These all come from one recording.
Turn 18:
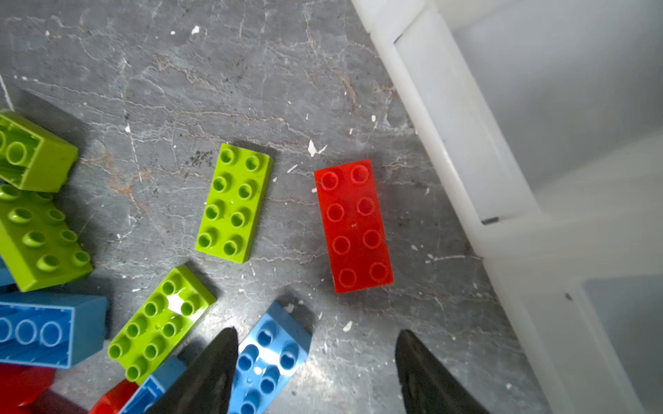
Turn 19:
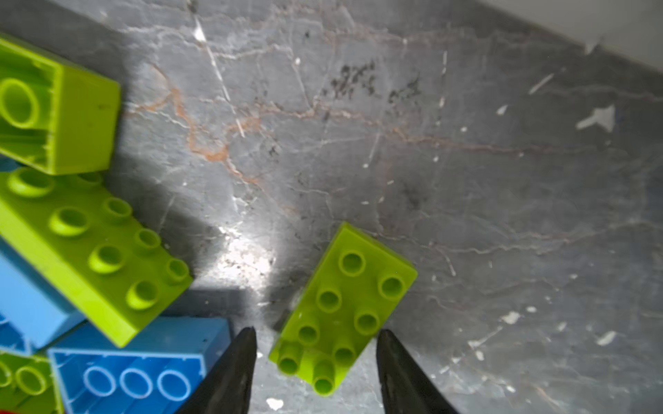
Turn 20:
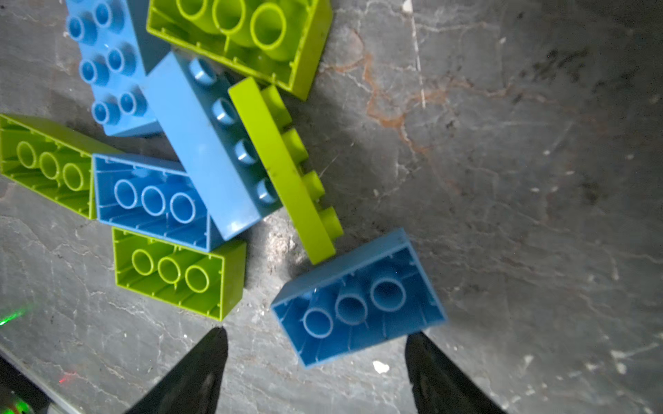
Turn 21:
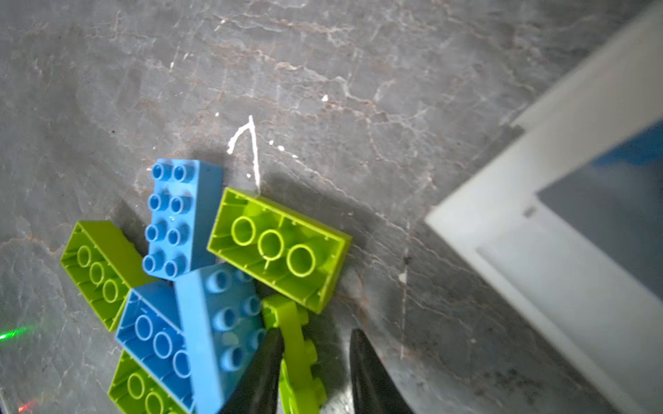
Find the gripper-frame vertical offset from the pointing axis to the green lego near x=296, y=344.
0.012 m down

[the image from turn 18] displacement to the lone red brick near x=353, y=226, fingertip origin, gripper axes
0.020 m right, 0.024 m up, 0.043 m forward

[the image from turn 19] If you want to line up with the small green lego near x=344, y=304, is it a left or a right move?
right

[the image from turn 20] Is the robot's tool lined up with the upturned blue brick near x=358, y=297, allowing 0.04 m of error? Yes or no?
yes

